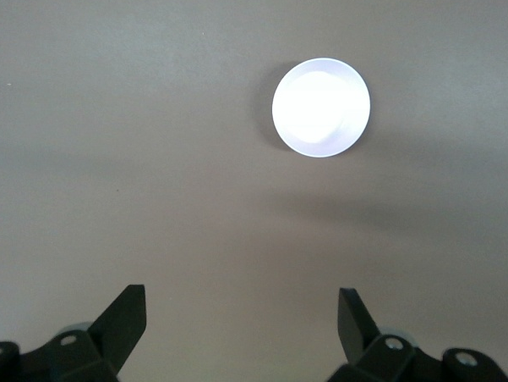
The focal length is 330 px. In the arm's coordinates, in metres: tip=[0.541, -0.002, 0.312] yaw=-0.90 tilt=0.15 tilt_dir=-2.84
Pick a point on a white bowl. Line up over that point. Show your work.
White bowl: pixel (321, 104)
Going straight down, the gripper lands at: (267, 177)
Gap right in the image ~ 0.075 m
Gap up in the image ~ 0.099 m
Image right, in the arm's axes = (cos(yaw), sin(yaw)) = (cos(-0.90), sin(-0.90)) = (0.622, -0.783)
Image up, in the arm's axes = (-sin(yaw), cos(yaw)) = (0.783, 0.622)
Move = gap right * image right + gap up * image up = 0.075 * (0.622, -0.783) + 0.099 * (0.783, 0.622) = (0.124, 0.003) m
Goal = tip + move = (0.541, -0.002) + (0.124, 0.003) = (0.665, 0.001) m
Distance to move = sqrt(0.124**2 + 0.003**2) = 0.124 m
Lined up before moving (within 0.02 m)? 0.124 >= 0.02, so no
